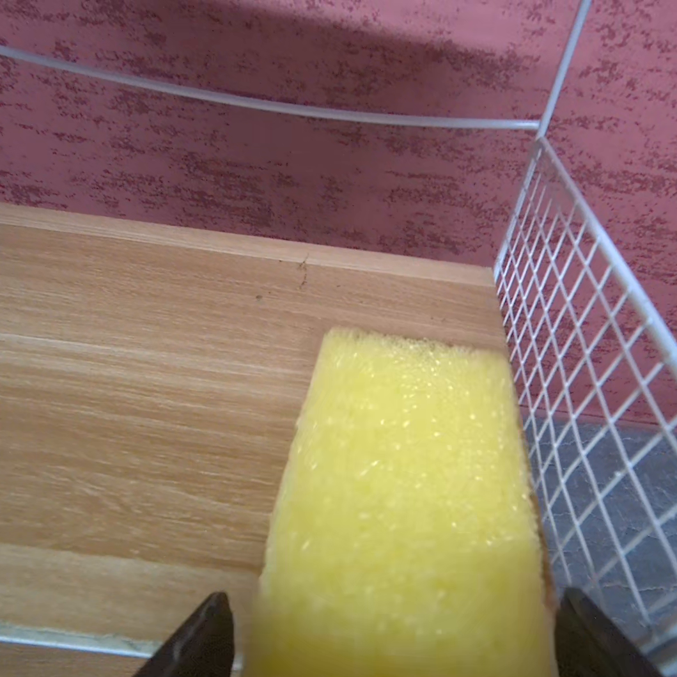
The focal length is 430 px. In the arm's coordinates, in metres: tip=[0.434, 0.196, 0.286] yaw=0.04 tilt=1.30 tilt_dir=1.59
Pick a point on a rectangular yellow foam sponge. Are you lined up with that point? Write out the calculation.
Rectangular yellow foam sponge: at (397, 664)
Going straight down, the gripper lands at: (382, 619)
Error right in the picture ~ 0.003 m
Error up in the picture ~ -0.008 m
Picture right, in the arm's axes = (cos(yaw), sin(yaw)) = (cos(0.04), sin(0.04)) = (0.999, 0.040)
Picture up, in the arm's axes = (-sin(yaw), cos(yaw)) = (-0.040, 0.999)
Move = error right * picture right + error up * picture up = 0.003 * (0.999, 0.040) + (-0.008) * (-0.040, 0.999) = (0.003, -0.008) m
Target = tip + move = (0.434, 0.196) + (0.003, -0.008) = (0.437, 0.188) m
Length of the move = sqrt(0.003**2 + (-0.008)**2) = 0.009 m
Lined up (within 0.02 m)? 0.009 < 0.02, so yes
